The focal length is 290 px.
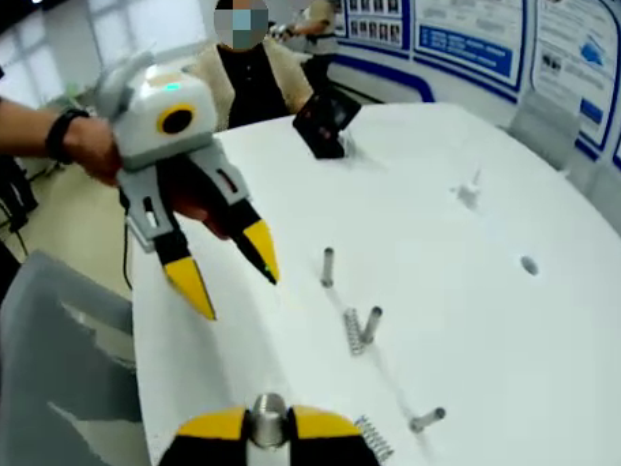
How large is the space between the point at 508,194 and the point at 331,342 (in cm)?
53.3

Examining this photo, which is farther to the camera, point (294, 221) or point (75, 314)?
point (294, 221)

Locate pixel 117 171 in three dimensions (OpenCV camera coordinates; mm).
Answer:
(-157, -58, 197)

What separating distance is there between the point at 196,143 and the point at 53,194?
3364 mm

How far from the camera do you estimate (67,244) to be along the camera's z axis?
157.0cm

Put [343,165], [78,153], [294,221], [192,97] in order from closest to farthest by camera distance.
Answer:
[192,97] → [78,153] → [294,221] → [343,165]

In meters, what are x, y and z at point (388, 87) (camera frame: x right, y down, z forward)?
(0.914, -1.640, 2.850)

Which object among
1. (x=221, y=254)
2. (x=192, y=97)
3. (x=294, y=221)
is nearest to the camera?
(x=192, y=97)

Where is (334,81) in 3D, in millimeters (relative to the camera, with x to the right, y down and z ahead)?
(407, -2215, 3749)

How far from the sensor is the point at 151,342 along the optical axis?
288mm

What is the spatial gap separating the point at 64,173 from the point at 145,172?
3769 mm

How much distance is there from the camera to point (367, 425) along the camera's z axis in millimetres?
225

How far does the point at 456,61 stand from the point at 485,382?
2570mm

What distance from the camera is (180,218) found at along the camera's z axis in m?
0.459

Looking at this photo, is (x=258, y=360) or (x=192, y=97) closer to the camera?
(x=192, y=97)

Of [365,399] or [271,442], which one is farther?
[365,399]

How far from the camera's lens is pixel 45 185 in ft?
7.843

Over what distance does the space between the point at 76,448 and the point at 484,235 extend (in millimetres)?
649

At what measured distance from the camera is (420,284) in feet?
1.168

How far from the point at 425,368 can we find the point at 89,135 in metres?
0.412

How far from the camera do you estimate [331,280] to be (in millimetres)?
350

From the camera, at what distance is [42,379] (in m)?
0.168

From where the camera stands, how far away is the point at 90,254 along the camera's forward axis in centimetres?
148.5
